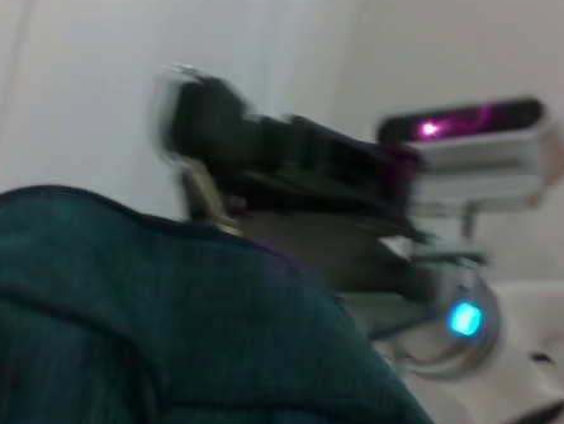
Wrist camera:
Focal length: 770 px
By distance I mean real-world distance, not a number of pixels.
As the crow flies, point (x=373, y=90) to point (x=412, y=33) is 0.13 m.
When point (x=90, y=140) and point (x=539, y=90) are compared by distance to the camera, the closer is point (x=90, y=140).
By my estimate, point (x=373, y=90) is 1.52 m from the camera.
